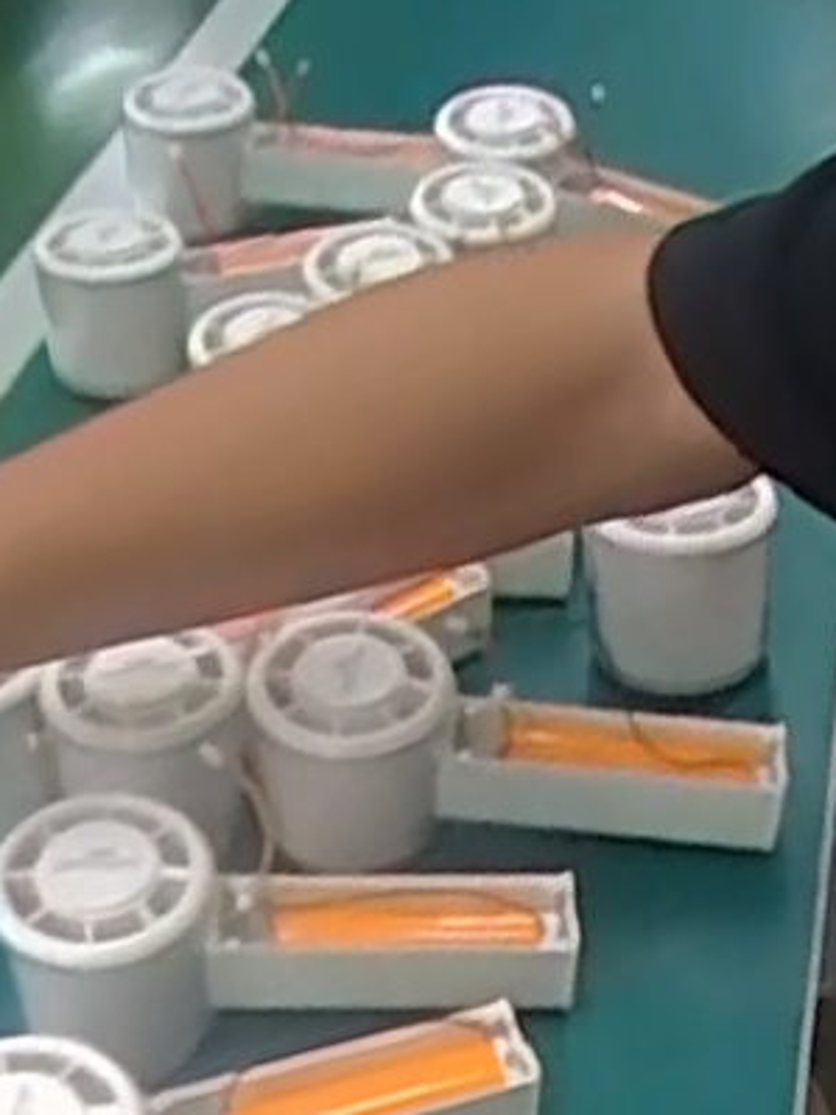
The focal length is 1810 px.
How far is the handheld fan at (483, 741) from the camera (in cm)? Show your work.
Endpoints: (252, 738), (785, 738)
Physical size ≈ 15.6 cm
Size in the image = 785 - 252 = 533 px
Depth = focal length × physical size / size in the image = 1810 × 15.6 / 533 = 53.0 cm
